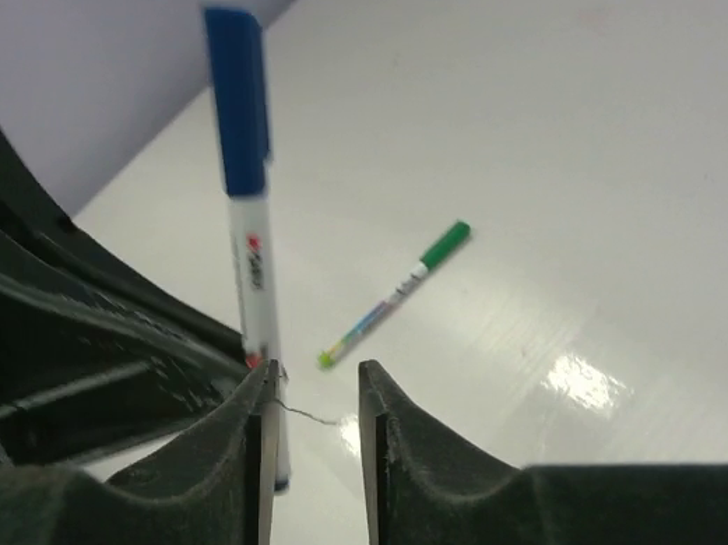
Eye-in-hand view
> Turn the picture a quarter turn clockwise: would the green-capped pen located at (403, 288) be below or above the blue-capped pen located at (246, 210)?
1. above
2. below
2
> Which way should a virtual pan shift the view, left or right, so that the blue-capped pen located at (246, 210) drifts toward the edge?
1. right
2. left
1
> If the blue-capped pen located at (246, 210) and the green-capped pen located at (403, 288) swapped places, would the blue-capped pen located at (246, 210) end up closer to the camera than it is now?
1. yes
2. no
2
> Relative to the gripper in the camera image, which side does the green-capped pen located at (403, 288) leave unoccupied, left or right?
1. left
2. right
1
